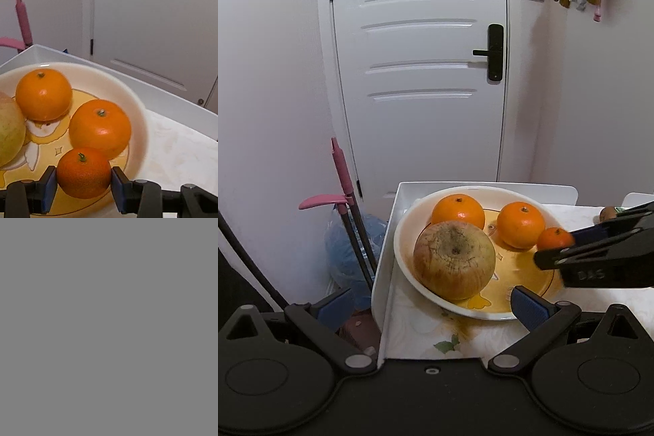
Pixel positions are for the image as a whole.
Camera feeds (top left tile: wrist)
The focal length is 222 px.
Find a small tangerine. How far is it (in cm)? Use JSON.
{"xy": [83, 172], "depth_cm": 12.2}
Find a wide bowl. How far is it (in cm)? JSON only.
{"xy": [138, 114], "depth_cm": 21.4}
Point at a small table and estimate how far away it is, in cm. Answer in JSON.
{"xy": [183, 144], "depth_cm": 22.2}
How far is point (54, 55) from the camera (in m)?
0.279
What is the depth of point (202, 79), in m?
1.019
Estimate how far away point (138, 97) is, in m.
0.224
